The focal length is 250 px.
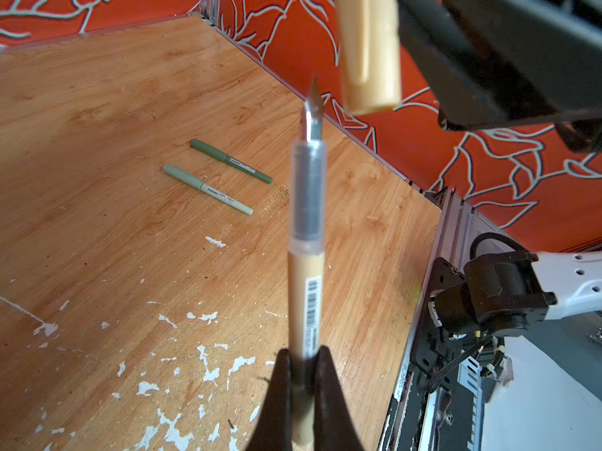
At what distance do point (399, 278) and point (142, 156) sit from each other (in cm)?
43.4

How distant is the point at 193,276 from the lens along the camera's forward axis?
1.023 ft

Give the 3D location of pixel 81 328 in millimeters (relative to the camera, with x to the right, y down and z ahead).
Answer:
(-216, 95, 252)

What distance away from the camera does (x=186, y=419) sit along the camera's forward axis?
0.819 feet

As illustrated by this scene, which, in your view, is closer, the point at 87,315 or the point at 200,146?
the point at 87,315

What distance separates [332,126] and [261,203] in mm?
271

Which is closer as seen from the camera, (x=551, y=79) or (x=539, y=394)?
(x=551, y=79)

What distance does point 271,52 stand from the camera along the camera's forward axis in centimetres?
63.2

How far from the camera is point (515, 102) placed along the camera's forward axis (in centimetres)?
8.1

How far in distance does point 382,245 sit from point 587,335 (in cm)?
48.1

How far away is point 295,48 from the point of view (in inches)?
23.46

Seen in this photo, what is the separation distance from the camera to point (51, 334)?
24.3cm

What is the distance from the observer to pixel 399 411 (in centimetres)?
32.7

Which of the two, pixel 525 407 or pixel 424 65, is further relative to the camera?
pixel 525 407

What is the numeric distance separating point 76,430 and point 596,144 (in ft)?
1.28

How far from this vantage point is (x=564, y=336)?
0.50m

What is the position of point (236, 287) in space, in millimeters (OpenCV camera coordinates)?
(-81, 73, 324)
